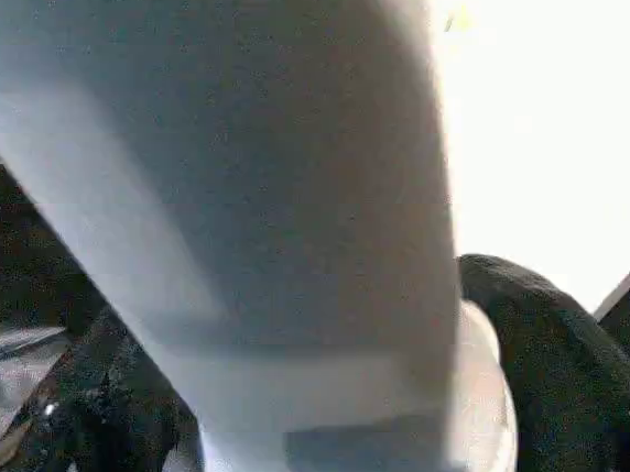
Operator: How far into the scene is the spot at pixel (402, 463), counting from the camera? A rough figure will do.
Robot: 7 centimetres
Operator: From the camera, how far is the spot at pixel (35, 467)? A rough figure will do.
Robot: 5 centimetres
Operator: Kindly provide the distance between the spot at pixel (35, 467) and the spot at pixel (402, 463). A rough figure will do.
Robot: 5 centimetres
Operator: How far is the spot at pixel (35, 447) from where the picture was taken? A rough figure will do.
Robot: 5 centimetres
